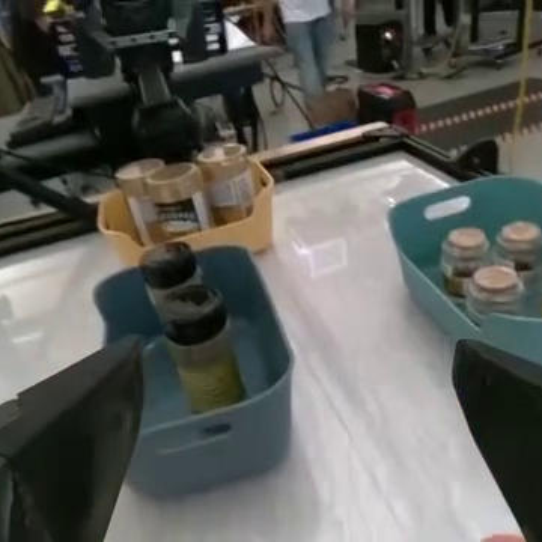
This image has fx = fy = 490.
> I'd like to know the width of the yellow-lidded jar @ (176, 182).
I'd put it at 5.9 cm.
> Guess the length of the yellow-lidded jar @ (176, 182).
My estimate is 8.9 cm.
> Looking at this photo, is the yellow-lidded jar @ (176, 182) or the dark-blue bin farther from where the picture was taken?
The yellow-lidded jar is the more distant one.
